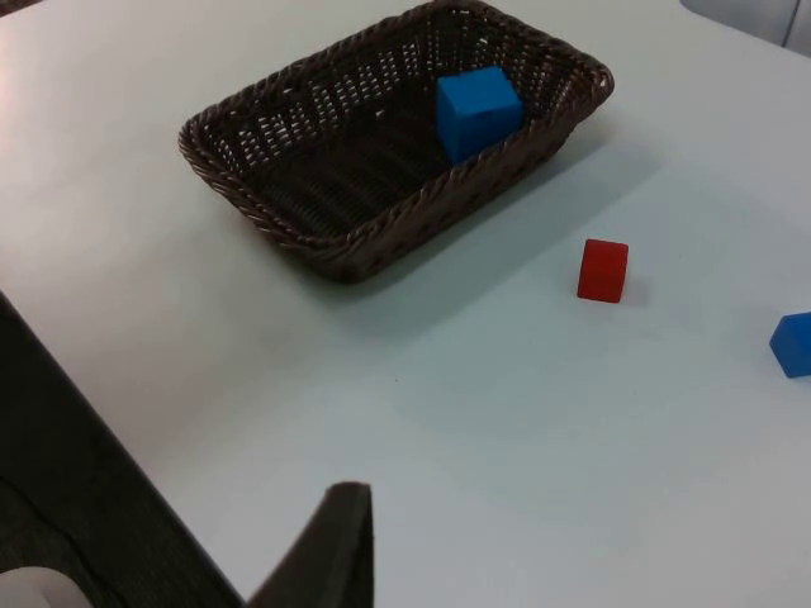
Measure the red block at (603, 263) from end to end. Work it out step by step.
Real span ≈ 3.8 cm
Edge pixels: (599, 299), (607, 242)
Span in pixels = √((607 - 599)² + (299 - 242)²) = 58 px
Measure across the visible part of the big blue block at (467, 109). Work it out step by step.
Real span ≈ 6.4 cm
Edge pixels: (437, 126), (511, 87)
Span in pixels = √((511 - 437)² + (126 - 87)²) = 84 px
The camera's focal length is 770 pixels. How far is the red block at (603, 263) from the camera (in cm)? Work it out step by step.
Distance from the camera = focal length × real span / span in pixels = 770 × 3.8 / 58 = 50.4 cm
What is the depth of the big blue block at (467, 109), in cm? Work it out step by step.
Distance from the camera = focal length × real span / span in pixels = 770 × 6.4 / 84 = 58.7 cm
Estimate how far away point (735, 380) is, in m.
0.47
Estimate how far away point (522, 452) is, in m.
0.45
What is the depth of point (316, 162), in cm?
62.0
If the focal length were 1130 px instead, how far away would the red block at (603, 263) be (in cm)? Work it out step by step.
Distance from the camera = focal length × real span / span in pixels = 1130 × 3.8 / 58 = 74.0 cm
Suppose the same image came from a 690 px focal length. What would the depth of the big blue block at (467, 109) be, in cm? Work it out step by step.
Distance from the camera = focal length × real span / span in pixels = 690 × 6.4 / 84 = 52.6 cm
